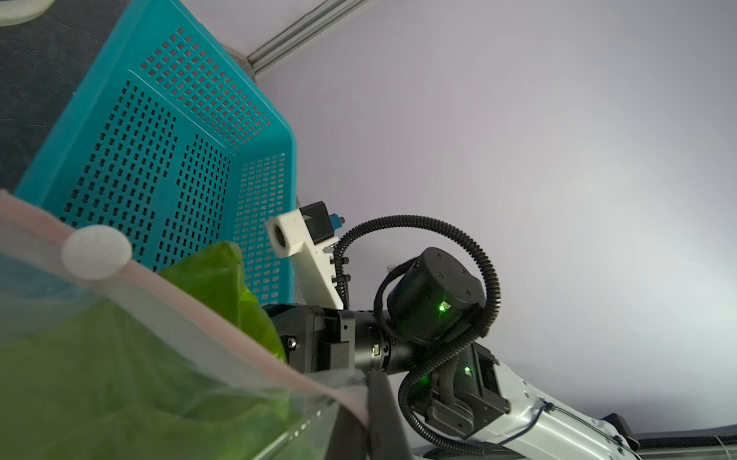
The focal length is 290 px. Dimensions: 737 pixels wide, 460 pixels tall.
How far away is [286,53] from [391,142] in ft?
1.03

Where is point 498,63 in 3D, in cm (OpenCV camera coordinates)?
(25.7, -30.9, 58.5)

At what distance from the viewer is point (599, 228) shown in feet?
1.92

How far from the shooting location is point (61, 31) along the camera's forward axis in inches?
12.22

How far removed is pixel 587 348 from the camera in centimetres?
62.2

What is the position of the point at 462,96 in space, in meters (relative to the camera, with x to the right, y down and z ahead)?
(0.193, -0.257, 0.608)

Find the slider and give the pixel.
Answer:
[96,253]

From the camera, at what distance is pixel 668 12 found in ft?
1.69

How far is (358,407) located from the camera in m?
0.08

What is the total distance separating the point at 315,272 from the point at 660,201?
0.66 metres

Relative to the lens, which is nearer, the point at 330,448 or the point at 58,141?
the point at 330,448

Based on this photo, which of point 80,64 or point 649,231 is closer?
point 80,64

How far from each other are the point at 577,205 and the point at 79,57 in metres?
0.80

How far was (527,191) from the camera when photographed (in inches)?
23.90

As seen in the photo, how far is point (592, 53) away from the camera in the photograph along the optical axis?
548mm

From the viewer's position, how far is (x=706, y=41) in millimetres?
509

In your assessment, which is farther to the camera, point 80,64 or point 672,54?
point 672,54

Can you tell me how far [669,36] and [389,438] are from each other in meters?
0.77
